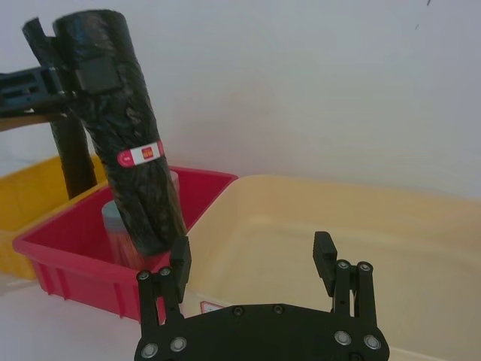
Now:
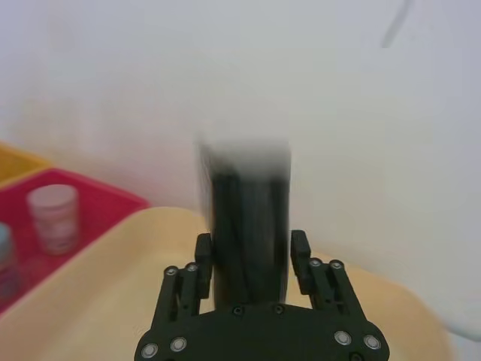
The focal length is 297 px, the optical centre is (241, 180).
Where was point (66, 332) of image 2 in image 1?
[207, 283]
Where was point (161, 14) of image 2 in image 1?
[232, 19]
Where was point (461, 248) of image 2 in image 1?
out of view
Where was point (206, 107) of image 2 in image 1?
[277, 90]
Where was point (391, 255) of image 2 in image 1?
[462, 188]
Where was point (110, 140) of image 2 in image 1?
[187, 138]
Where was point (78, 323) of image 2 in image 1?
[212, 277]
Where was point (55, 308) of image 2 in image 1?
[200, 259]
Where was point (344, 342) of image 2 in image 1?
on the gripper
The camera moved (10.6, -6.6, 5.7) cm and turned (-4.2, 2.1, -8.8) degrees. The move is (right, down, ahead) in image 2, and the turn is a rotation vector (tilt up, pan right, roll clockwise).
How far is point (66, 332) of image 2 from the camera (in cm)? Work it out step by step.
Match in image 1: (207, 283)
Lens distortion: small
Without the rotation = (207, 283) rotated by (4.2, -2.1, 8.8) degrees = (183, 253)
Shift in x = 183 - 66 = 117 px
Pixels from centre = 183 - 241 = -58 px
Depth = (focal length * move right - pixels from centre * move ahead) / shift = (297 * 10.6 - (-58) * 5.7) / 117 = (3148.2 - (-330.6)) / 117 = 3478.8 / 117 = 29.7 cm
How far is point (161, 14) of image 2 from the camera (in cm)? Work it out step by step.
Match in image 1: (232, 19)
Lens distortion: small
Without the rotation = (232, 19) rotated by (4.2, -2.1, 8.8) degrees = (248, -11)
Shift in x = 248 - 161 = 87 px
Pixels from centre = 248 - 241 = 7 px
Depth = (focal length * move right - pixels from centre * move ahead) / shift = (297 * 10.6 - 7 * 5.7) / 87 = (3148.2 - 39.9) / 87 = 3108.3 / 87 = 35.7 cm
